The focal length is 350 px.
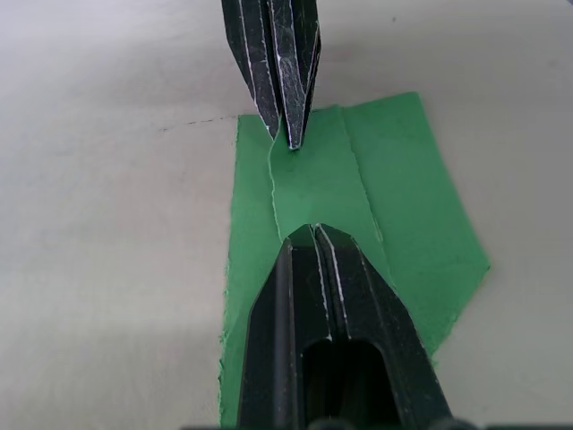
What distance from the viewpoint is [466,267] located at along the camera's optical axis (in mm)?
100

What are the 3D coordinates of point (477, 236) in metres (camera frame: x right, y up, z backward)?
(0.059, -0.007, -0.108)

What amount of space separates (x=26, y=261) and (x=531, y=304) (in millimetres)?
159

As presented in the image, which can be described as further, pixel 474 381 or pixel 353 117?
pixel 353 117

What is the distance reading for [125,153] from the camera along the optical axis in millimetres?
145

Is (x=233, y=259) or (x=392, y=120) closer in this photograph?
(x=233, y=259)

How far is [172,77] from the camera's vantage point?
6.83 inches

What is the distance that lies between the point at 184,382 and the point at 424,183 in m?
0.095

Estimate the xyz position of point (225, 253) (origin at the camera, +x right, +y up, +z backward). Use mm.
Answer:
(-19, -12, -110)

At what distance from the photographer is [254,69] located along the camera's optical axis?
118 mm

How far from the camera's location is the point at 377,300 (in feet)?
0.211

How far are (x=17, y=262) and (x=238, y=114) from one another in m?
0.098

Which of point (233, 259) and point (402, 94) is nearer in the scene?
point (233, 259)

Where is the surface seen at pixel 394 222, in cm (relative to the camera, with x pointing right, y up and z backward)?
(3.3, -0.3, -10.9)

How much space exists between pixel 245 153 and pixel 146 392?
8.2cm

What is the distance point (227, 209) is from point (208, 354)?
0.047 m

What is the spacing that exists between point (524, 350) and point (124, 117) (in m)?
0.172

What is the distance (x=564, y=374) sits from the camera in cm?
8.8

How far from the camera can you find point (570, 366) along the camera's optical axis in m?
0.088

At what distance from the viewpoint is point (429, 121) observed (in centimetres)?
13.9

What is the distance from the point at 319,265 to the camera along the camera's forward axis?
7.0 cm
